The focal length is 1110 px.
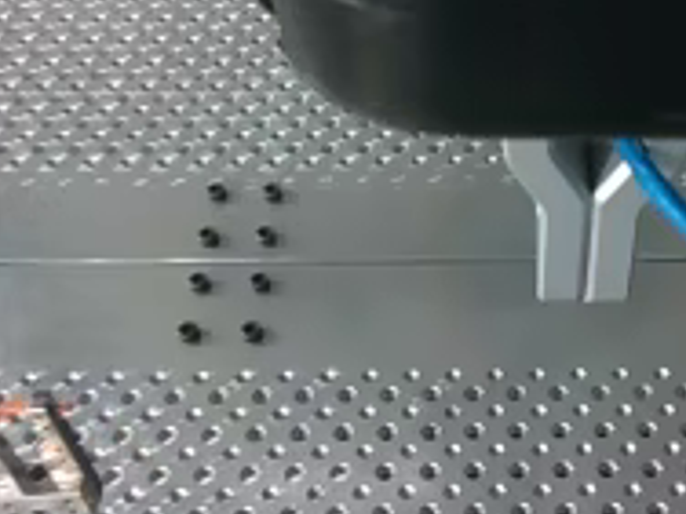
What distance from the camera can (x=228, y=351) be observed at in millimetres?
551

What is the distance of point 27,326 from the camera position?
0.573 metres

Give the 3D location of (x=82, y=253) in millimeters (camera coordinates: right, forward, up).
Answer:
(-133, 598, 2)

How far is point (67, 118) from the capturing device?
66.1 cm

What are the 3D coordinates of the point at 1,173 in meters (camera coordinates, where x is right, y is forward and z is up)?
(-0.184, 0.640, 0.046)

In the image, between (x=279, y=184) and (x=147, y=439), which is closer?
(x=147, y=439)

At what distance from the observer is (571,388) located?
51.6 centimetres

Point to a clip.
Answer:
[16, 446]

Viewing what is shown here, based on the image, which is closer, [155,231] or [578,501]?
[578,501]

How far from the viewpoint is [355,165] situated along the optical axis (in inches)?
24.27

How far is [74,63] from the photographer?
0.690m

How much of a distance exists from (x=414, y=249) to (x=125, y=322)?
0.147 meters

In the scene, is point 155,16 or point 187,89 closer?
point 187,89

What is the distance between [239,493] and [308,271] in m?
0.124

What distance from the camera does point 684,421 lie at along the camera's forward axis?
49.7 centimetres

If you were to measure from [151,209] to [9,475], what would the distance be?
25.6 centimetres

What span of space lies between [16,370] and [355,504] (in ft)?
0.594

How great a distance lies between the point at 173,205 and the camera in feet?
2.009
